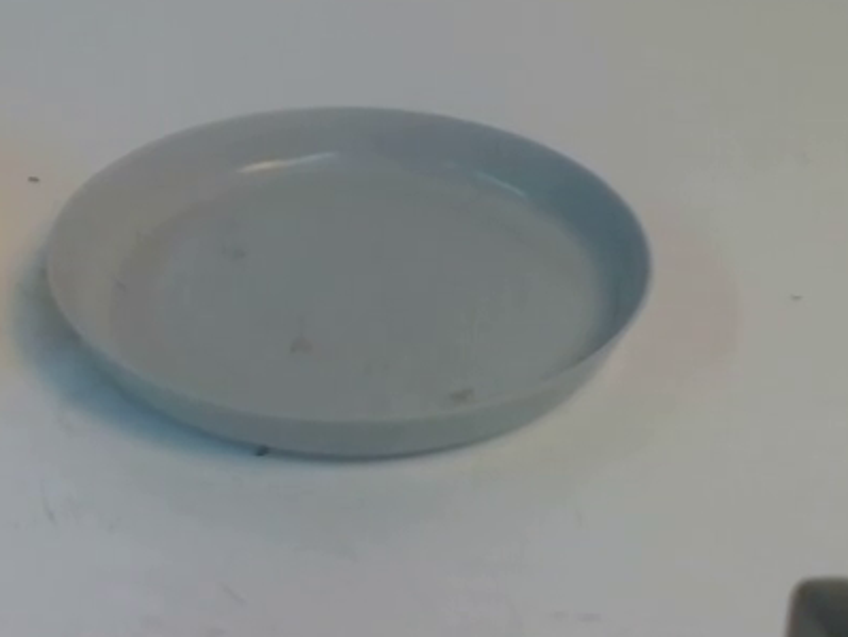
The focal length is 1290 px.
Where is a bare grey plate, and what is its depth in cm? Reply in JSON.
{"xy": [574, 220], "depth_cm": 45.3}
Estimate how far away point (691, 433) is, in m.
0.378
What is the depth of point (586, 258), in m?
0.440
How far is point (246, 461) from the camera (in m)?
0.362
